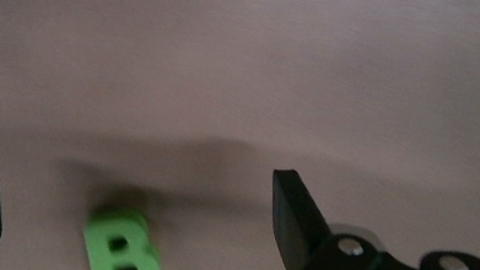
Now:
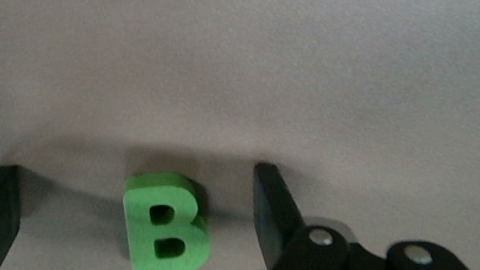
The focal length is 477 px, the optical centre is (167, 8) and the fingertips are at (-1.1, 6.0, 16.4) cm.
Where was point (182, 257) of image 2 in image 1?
out of view
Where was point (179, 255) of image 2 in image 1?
out of view
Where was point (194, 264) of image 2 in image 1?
out of view
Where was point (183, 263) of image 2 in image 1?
out of view
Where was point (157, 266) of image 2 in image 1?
out of view
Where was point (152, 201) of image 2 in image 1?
[109, 233]
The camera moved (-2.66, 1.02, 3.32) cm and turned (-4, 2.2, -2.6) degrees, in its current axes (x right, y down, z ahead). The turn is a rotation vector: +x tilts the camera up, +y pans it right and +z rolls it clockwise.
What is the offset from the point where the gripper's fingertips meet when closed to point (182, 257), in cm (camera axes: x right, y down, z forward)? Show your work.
Same point in image 1: out of view, so can't triangulate
Depth ~ 14.6 cm
Right of the camera = (x - centre x) * depth / focal length = (182 - 167) * 14.6 / 477 = 0.5 cm
Down from the camera = (y - centre y) * depth / focal length = (257 - 8) * 14.6 / 477 = 7.6 cm
Offset = (right, down, depth) - fingertips = (0.5, 7.6, 14.6) - (-1.1, 6.0, 16.4) = (1.6, 1.6, -1.8) cm
If I closed now, would that point be between the fingertips? maybe
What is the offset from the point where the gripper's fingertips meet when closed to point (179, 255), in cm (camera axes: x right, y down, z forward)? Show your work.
Same point in image 1: out of view, so can't triangulate
Depth ~ 14.7 cm
Right of the camera = (x - centre x) * depth / focal length = (179 - 167) * 14.7 / 477 = 0.4 cm
Down from the camera = (y - centre y) * depth / focal length = (255 - 8) * 14.7 / 477 = 7.6 cm
Offset = (right, down, depth) - fingertips = (0.4, 7.6, 14.7) - (-1.1, 6.0, 16.4) = (1.5, 1.6, -1.7) cm
If I closed now, would that point be between the fingertips? maybe
